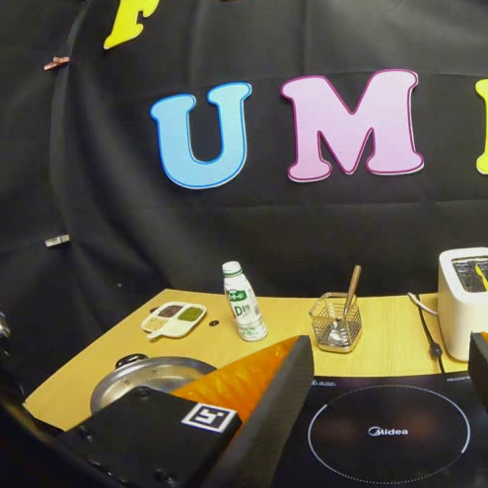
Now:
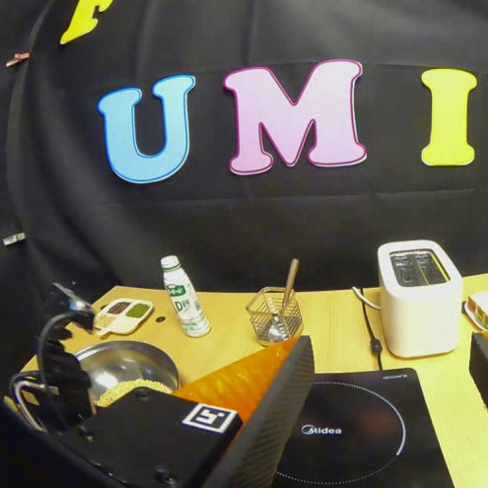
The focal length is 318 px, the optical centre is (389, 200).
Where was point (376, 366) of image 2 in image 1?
[437, 369]
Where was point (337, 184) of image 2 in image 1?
[396, 192]
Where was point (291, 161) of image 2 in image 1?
[350, 169]
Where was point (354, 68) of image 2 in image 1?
[410, 78]
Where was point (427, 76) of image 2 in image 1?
[480, 86]
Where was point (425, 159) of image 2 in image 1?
[480, 167]
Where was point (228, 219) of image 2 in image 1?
[286, 225]
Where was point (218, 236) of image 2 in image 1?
[275, 241]
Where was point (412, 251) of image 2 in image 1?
[473, 258]
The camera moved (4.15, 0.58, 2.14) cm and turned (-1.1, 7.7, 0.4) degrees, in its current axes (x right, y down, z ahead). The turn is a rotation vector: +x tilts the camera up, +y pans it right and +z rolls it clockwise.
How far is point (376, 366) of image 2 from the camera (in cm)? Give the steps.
In image 1: (437, 369)
Lens distortion: too large to triangulate
Estimated depth ≈ 48.2 cm
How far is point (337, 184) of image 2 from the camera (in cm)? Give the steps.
In image 1: (396, 192)
Lens distortion: small
Corrected for the turn = (396, 192) rotated by (1.1, -7.7, -0.4) degrees = (353, 186)
Shift in x = 353 - 337 = 16 px
Pixels from centre = 353 - 389 = -36 px
Depth = (focal length * move right - pixels from centre * move ahead) / shift = (318 * 4.15 - (-36) * 2.14) / 16 = (1319.7 - (-77.04)) / 16 = 1396.74 / 16 = 87.3 cm
